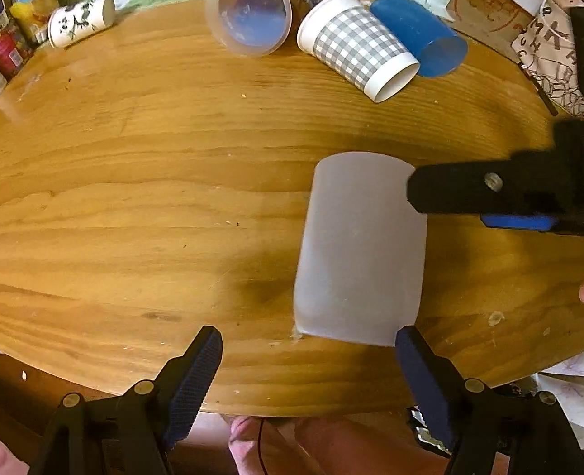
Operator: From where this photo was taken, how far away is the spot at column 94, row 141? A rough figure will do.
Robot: Roughly 18 centimeters.
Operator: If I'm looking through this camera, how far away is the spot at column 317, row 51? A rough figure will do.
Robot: Maybe 19 centimeters.
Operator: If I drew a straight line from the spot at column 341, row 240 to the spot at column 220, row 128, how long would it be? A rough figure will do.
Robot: The distance is about 13 centimeters.
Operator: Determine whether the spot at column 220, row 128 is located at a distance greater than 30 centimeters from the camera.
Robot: No.
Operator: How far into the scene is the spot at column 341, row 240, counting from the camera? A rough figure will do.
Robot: The depth is 12 centimeters.
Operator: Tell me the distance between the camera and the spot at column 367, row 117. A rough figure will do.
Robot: Roughly 21 centimeters.
